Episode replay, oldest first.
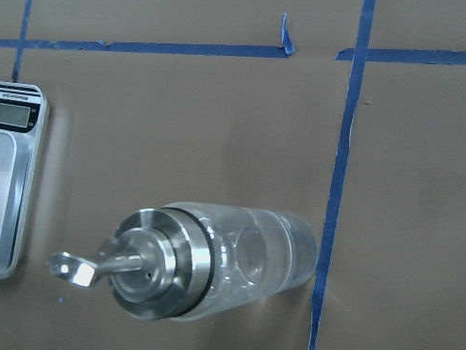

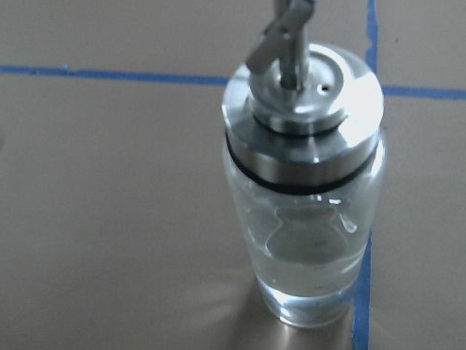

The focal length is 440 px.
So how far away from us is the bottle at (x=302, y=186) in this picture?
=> About 5.3 inches
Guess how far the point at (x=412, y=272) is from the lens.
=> About 10.5 inches
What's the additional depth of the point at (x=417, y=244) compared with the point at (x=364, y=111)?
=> About 5.7 inches
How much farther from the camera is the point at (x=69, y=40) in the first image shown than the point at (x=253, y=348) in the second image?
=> 8.9 inches
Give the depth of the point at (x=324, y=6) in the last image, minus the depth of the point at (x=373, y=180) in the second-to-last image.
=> 3.3 inches
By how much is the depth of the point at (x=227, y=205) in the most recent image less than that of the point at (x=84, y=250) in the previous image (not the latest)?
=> 5.3 inches
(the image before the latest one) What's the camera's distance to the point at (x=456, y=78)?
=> About 11.8 inches
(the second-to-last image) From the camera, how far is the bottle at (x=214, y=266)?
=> About 8.2 inches
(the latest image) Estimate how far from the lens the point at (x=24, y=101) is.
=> About 15.3 inches
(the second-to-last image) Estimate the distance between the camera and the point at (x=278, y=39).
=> About 14.5 inches
